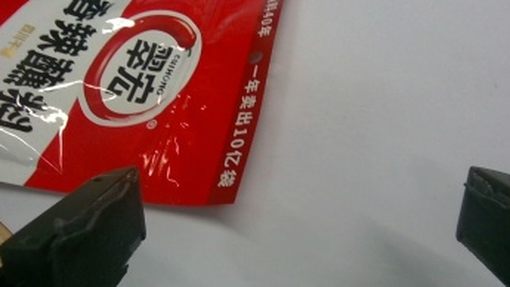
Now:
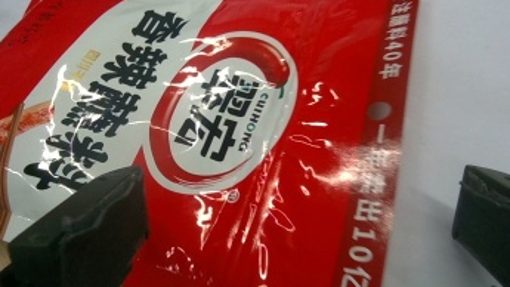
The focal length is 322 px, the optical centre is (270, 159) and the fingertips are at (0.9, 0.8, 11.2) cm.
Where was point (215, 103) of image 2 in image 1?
[138, 63]
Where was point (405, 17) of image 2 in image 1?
out of view
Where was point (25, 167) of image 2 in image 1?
out of view
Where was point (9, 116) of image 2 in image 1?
out of view
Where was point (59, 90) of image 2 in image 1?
out of view
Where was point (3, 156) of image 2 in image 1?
out of view
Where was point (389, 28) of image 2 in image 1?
[267, 3]
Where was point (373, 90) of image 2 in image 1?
[252, 45]
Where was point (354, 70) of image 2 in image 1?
[241, 33]
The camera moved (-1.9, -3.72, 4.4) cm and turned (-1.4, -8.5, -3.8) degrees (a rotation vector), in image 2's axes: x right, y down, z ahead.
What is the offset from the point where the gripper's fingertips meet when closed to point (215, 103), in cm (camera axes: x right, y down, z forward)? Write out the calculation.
Same point in image 1: (138, 63)
Lens distortion: small
Without the rotation = (138, 63) rotated by (1.4, 8.5, 3.8) degrees = (197, 52)
Shift in y = 52 - 103 = -51 px
Pixels from centre = 52 - 159 = -107 px
Depth = (focal length * move down - pixels from centre * move ahead) / shift = (322 * (-3.72) - (-107) * 4.4) / (-51) = (-1197.84 - (-470.8)) / (-51) = -727.04 / (-51) = 14.3 cm
Right of the camera = (x - centre x) * depth / focal length = (215 - 270) * 14.3 / 322 = -2.4 cm
Down from the camera = (y - centre y) * depth / focal length = (103 - 159) * 14.3 / 322 = -2.5 cm
From the fingertips = (right, down, depth) - fingertips = (-2.4, -2.5, 14.3) - (0.9, 0.8, 11.2) = (-3.3, -3.3, 3.1) cm
Between the fingers? no
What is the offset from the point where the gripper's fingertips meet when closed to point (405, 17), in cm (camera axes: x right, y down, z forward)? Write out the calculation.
Same point in image 1: out of view, so can't triangulate
Estimated depth ≈ 13.3 cm
Right of the camera = (x - centre x) * depth / focal length = (405 - 270) * 13.3 / 322 = 5.6 cm
Down from the camera = (y - centre y) * depth / focal length = (17 - 159) * 13.3 / 322 = -5.9 cm
From the fingertips = (right, down, depth) - fingertips = (5.6, -5.9, 13.3) - (0.9, 0.8, 11.2) = (4.7, -6.7, 2.1) cm
Between the fingers? no
